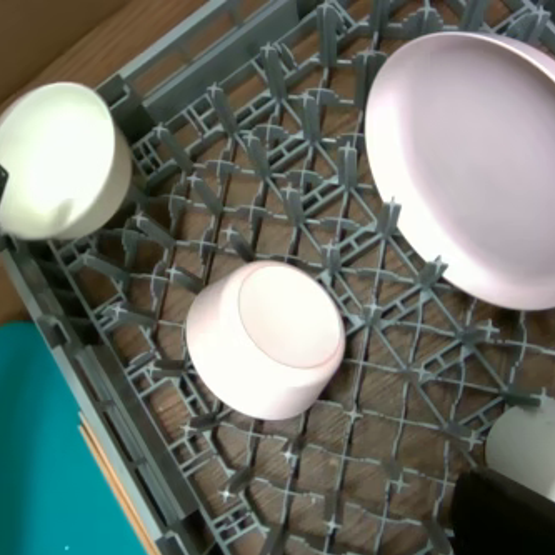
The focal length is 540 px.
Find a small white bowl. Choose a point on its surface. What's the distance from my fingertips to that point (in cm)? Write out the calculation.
Where the fingertips would meet: pixel (197, 496), depth ≈ 9.5 cm
Small white bowl: pixel (57, 144), depth ≈ 40.5 cm
Forward = object depth - fingertip depth = 40.5 - 9.5 = 31.0 cm
Right of the fingertips ≈ -10.6 cm
Down from the fingertips ≈ -15.0 cm
Total distance = sqrt(forward^2 + right^2 + down^2) = sqrt(31.0^2 + (-10.6)^2 + (-15.0)^2) = 36.0 cm
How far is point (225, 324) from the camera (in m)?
0.367
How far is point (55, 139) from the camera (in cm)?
40.5
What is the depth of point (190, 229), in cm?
50.1
